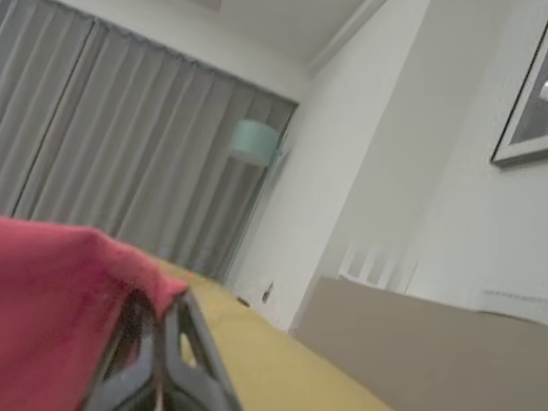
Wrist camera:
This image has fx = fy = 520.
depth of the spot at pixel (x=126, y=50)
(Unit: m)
~3.601 m

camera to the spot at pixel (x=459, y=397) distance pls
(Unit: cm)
~89.6 cm

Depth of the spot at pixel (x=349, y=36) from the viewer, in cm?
~305.3 cm

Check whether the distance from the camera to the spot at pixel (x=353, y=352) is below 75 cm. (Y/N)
N

